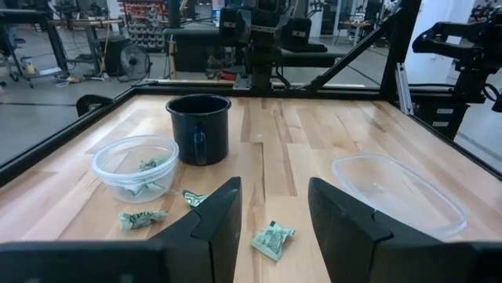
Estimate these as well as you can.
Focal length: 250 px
**Locate the black mug in 3D relative to the camera. Output x, y, z in cm, where the axes are x right, y down, z forward.**
[-9.3, -3.8, 38.1]

**Starting at the gripper's fingertips, how far do you go along each camera axis (x right, y down, z forward) to get to the green-and-white packet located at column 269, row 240? Answer in cm as x, y, z.**
[0.8, 8.8, 17.2]

